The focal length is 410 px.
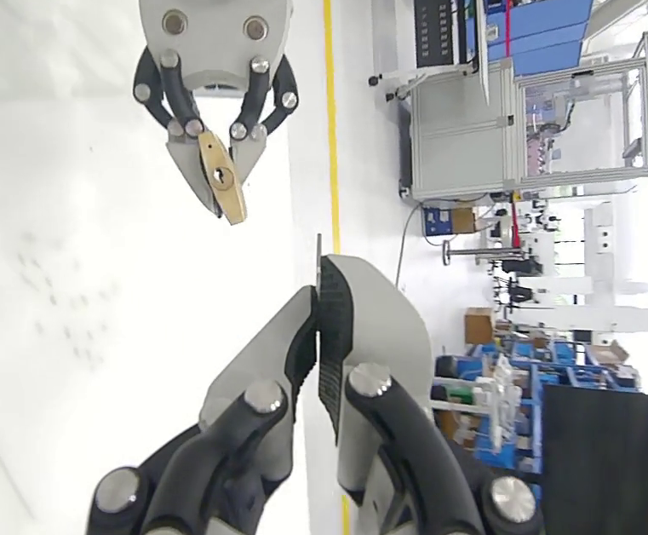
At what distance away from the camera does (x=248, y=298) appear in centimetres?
51.8

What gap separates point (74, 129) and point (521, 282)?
7.182 metres

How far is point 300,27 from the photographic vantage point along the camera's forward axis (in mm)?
2068

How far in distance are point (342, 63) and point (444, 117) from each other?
1.082 meters

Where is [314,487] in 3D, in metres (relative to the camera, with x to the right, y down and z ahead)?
(-0.029, 1.169, 2.109)

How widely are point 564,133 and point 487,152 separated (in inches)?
23.56

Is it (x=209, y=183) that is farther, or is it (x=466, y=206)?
(x=466, y=206)

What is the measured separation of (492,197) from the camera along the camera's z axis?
331.9 centimetres

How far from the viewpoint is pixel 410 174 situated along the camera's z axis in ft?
11.811

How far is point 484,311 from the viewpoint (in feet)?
20.373

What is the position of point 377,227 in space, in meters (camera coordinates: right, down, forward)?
(0.412, -0.290, 2.962)

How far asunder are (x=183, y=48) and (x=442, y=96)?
3374 millimetres

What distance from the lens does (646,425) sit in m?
1.742

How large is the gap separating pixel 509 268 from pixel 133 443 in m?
7.030

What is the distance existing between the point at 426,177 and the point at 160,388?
321.2 cm

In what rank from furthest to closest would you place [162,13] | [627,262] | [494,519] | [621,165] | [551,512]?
[627,262]
[621,165]
[551,512]
[162,13]
[494,519]

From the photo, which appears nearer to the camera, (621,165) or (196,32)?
(196,32)

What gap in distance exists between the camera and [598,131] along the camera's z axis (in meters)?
2.973

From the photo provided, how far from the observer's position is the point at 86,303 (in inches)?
12.91

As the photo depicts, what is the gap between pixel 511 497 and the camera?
0.226 ft

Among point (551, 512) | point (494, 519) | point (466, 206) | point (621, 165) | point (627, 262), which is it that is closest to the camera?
point (494, 519)

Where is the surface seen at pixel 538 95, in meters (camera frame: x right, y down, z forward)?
(1.612, -1.279, 3.105)
